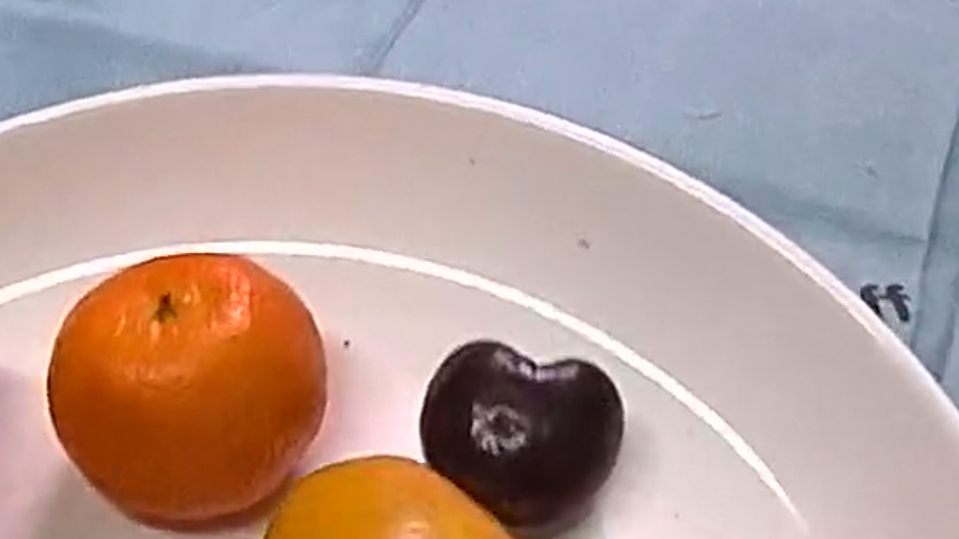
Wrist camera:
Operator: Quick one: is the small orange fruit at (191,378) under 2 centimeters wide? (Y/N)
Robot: N
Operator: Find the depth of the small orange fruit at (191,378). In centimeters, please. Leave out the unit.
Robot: 15.6
